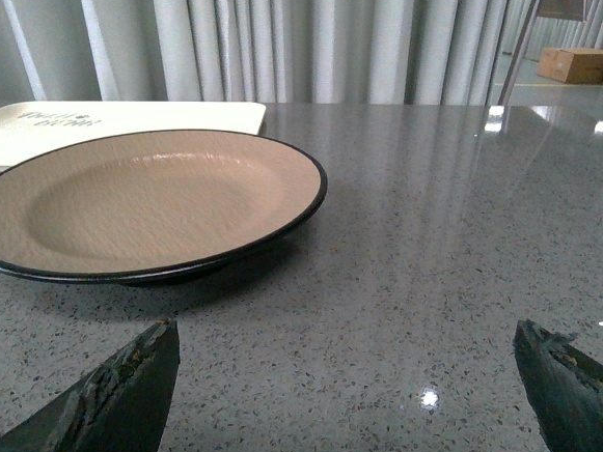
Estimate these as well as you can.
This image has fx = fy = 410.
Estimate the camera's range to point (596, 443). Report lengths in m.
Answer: That's 0.074 m.
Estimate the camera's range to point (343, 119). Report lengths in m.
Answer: That's 0.601 m.
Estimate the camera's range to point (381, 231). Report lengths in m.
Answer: That's 0.315 m.
